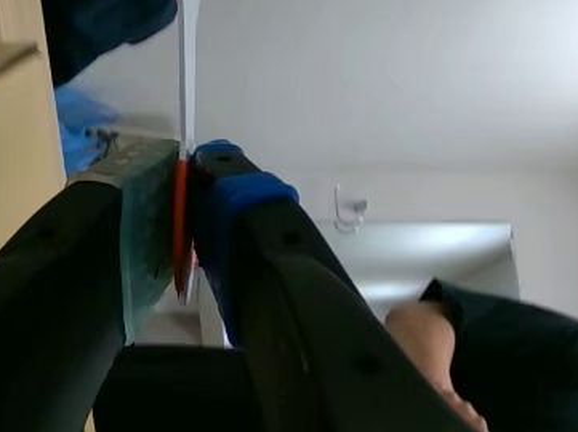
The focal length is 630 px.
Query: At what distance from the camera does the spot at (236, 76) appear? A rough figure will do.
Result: 1.79 m
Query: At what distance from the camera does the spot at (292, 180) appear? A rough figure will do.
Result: 2.61 m
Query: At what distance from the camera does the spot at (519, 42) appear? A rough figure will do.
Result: 1.61 m
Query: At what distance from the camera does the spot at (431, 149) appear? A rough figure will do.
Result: 2.32 m
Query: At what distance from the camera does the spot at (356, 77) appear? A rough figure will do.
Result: 1.80 m
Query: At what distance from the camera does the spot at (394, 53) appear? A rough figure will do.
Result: 1.67 m
